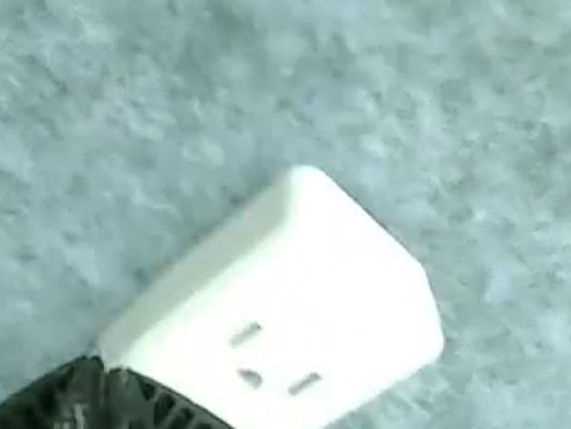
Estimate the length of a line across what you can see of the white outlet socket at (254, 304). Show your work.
True span ≈ 3.6 cm
Opposite edges: (202, 241), (346, 414)
Span in pixels = sqrt((346 - 202)^2 + (414 - 241)^2) = 225 px
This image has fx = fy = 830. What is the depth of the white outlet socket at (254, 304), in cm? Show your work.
Depth = focal length * true span / span in pixels = 830 * 3.6 / 225 = 13.3 cm
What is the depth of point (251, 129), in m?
0.124
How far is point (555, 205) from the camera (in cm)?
13.0
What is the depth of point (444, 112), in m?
0.123
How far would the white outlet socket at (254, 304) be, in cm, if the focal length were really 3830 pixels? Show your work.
Depth = focal length * true span / span in pixels = 3830 * 3.6 / 225 = 61.3 cm
